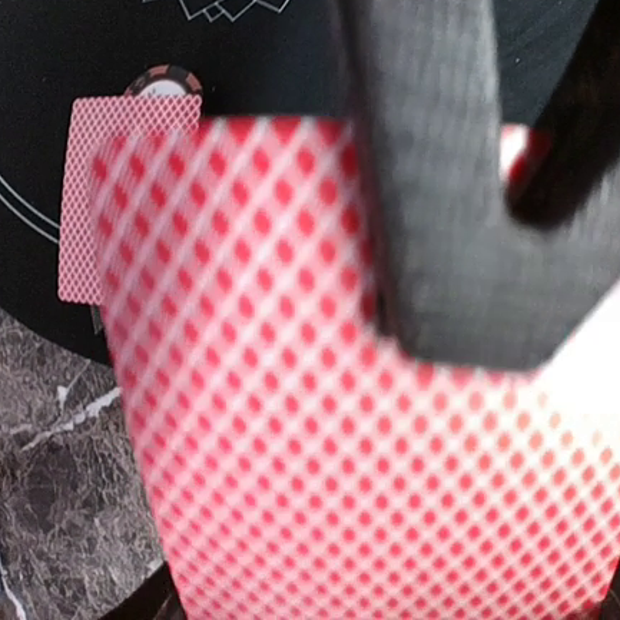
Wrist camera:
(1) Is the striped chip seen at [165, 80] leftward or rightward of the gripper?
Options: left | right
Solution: left
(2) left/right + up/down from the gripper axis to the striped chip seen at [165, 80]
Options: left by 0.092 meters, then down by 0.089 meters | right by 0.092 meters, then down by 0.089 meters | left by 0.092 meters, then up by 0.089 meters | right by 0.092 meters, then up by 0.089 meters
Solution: left by 0.092 meters, then up by 0.089 meters
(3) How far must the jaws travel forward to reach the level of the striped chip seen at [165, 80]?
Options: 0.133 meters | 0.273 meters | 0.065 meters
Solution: 0.133 meters
